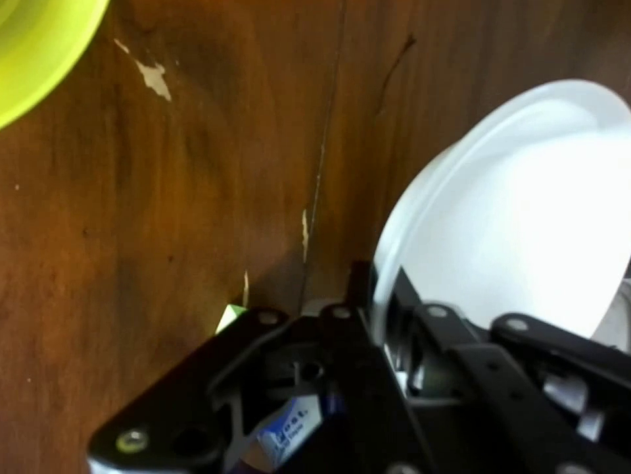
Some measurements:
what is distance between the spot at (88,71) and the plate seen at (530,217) 16.8 centimetres
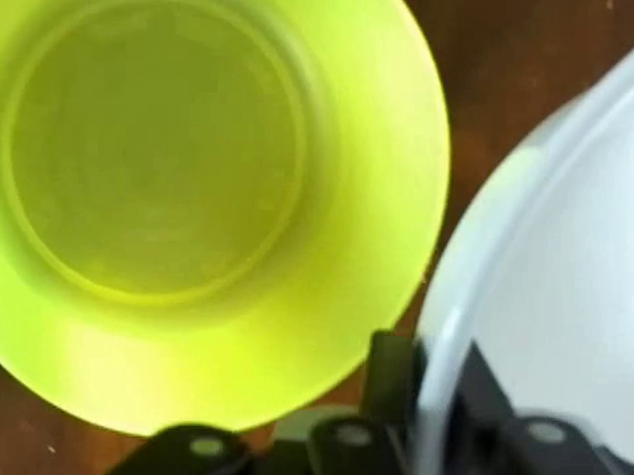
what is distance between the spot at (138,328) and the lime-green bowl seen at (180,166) 4.5 centimetres
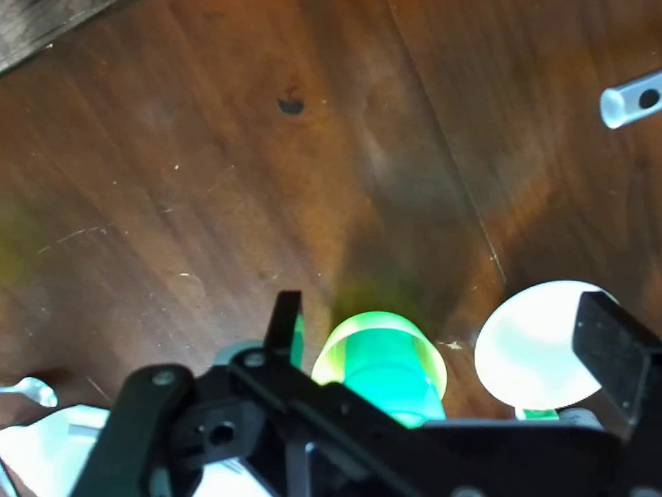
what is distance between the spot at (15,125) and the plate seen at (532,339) 47.6 centimetres
